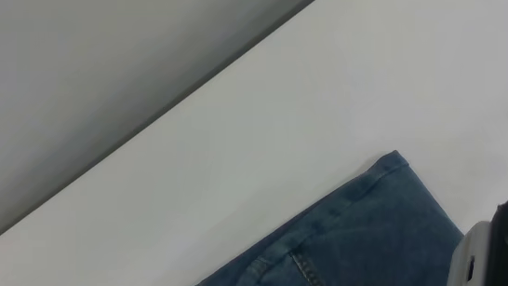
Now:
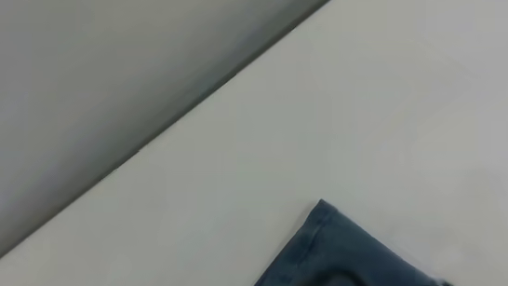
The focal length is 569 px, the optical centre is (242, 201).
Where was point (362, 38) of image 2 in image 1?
[381, 7]
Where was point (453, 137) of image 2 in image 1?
[478, 116]
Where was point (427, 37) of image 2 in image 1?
[452, 8]
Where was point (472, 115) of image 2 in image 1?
[498, 92]
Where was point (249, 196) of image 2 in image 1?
[257, 175]
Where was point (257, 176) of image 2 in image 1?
[265, 155]
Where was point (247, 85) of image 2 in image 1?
[256, 56]
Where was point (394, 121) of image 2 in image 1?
[415, 98]
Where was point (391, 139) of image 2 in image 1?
[411, 117]
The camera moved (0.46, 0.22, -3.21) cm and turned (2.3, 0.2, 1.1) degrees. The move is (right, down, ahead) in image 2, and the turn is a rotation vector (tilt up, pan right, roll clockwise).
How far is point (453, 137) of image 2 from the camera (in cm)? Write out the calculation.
In image 1: (478, 116)
Lens distortion: small
Without the rotation = (478, 116) rotated by (-2.3, -0.2, -1.1) degrees = (473, 135)
Shift in x = 473 - 453 = 20 px
Pixels from centre = 473 - 242 = 231 px
Depth = (focal length · move right - pixels from centre · move ahead) / shift = (569 · 0.46 - 231 · (-3.21)) / 20 = (261.74 - (-741.51)) / 20 = 1003.25 / 20 = 50.2 cm
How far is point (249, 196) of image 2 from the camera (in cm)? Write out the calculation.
In image 1: (257, 175)
Lens distortion: small
Without the rotation = (257, 175) rotated by (-2.3, -0.2, -1.1) degrees = (255, 198)
Shift in x = 255 - 249 = 6 px, too small to triangulate
Depth by eye ≈ 49.8 cm
